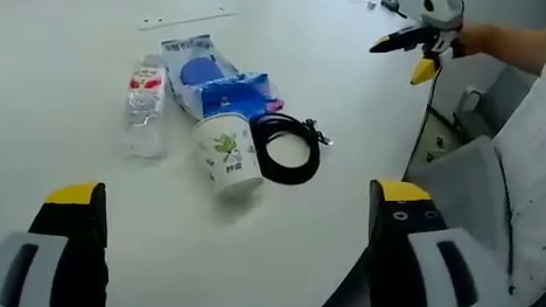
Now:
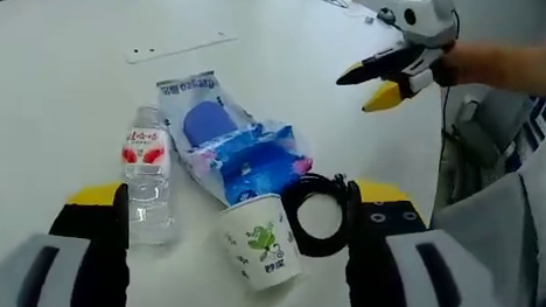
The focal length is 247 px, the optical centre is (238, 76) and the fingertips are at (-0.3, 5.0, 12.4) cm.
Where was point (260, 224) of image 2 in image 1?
[225, 133]
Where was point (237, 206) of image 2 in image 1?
[208, 119]
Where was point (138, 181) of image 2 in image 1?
[138, 99]
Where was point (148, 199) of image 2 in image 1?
[144, 117]
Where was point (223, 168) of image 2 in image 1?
[203, 94]
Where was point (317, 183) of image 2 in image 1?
[288, 124]
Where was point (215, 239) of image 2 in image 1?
[194, 156]
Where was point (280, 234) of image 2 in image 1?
[242, 144]
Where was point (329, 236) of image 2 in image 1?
[296, 166]
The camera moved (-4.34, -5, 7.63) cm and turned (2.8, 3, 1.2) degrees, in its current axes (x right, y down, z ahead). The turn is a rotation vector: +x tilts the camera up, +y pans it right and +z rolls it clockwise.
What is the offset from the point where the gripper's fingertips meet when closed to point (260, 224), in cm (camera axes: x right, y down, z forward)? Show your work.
Same point in image 1: (225, 133)
Lens distortion: too large to triangulate
Estimated depth ~ 17.9 cm
Right of the camera ~ 1.9 cm
Down from the camera ~ 12.4 cm
Offset = (right, down, depth) - fingertips = (1.9, 12.4, 17.9) - (-0.3, 5.0, 12.4) = (2.2, 7.4, 5.5) cm
If I closed now, would that point be between the fingertips? no
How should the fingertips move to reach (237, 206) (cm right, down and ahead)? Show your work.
Same point in image 1: (208, 119)
Lens distortion: too large to triangulate
Estimated depth ~ 18.9 cm
Right of the camera ~ -0.1 cm
Down from the camera ~ 11.0 cm
Offset = (right, down, depth) - fingertips = (-0.1, 11.0, 18.9) - (-0.3, 5.0, 12.4) = (0.2, 6.0, 6.5) cm
If I closed now, would that point be between the fingertips? no
